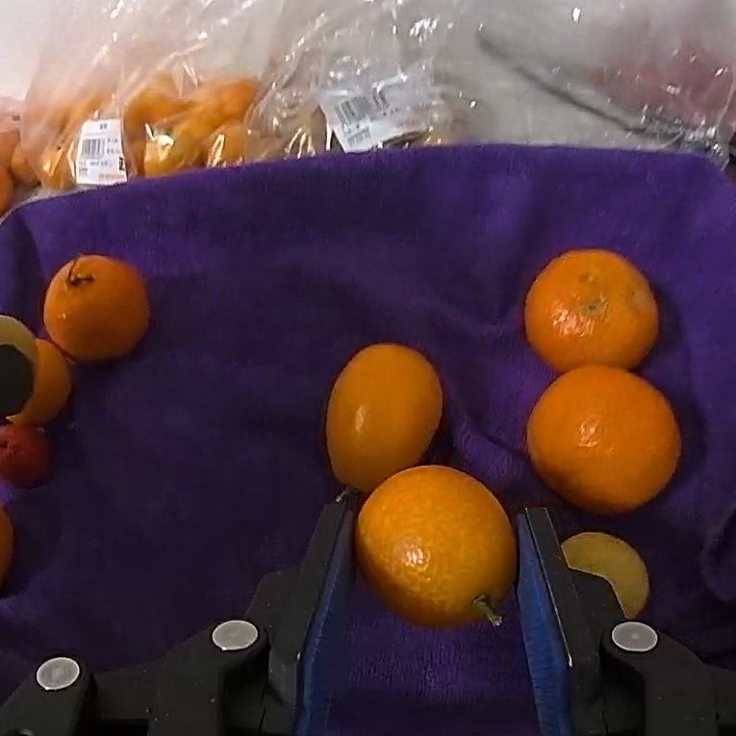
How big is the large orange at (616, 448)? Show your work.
Actual span ≈ 3.9 cm
Edge pixels: (542, 395), (666, 485)
Apparent span = √((666 - 542)² + (485 - 395)²) = 153 px
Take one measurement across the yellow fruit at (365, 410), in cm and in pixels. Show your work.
Actual span ≈ 3.0 cm
Edge pixels: (331, 393), (429, 442)
Apparent span = √((429 - 331)² + (442 - 393)²) = 110 px
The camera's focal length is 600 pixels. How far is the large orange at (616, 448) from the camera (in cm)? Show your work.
Depth = focal length · actual span / apparent span = 600 · 3.9 / 153 = 15.3 cm
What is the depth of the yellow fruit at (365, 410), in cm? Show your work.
Depth = focal length · actual span / apparent span = 600 · 3.0 / 110 = 16.4 cm
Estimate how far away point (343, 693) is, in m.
0.137
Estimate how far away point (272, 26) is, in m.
0.256
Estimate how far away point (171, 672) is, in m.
0.065
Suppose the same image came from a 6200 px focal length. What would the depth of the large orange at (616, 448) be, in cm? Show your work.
Depth = focal length · actual span / apparent span = 6200 · 3.9 / 153 = 158.0 cm
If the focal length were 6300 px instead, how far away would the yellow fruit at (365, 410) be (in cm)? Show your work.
Depth = focal length · actual span / apparent span = 6300 · 3.0 / 110 = 171.8 cm
